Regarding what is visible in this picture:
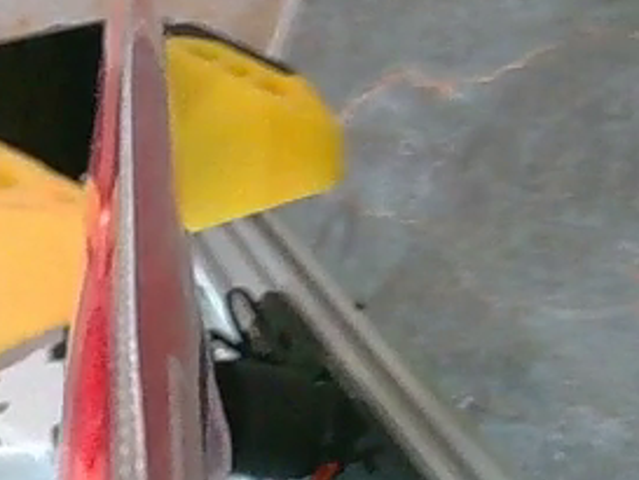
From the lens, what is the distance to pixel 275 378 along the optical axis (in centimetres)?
49.0

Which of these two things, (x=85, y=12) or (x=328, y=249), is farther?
(x=85, y=12)

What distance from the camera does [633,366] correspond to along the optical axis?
0.364 meters

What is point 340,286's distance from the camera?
535 millimetres

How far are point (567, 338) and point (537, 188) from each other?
0.069m

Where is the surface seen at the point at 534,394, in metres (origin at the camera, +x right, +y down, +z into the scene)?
(0.088, 0.065, 0.401)

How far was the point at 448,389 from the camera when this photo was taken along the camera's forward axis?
44.4 centimetres

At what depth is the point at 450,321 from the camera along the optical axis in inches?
17.77

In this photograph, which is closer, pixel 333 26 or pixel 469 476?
pixel 469 476

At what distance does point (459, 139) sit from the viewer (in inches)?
18.51

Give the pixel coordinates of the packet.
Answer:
(122, 396)

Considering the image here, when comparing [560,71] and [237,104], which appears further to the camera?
[560,71]

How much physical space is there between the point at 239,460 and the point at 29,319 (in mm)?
329

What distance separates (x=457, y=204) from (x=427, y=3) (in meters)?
0.122

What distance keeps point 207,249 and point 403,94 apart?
9.35 inches

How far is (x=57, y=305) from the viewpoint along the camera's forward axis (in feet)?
0.523

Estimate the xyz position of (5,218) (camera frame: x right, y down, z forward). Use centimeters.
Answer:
(-5.4, -0.4, 15.3)

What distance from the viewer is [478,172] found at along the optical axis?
0.454 meters
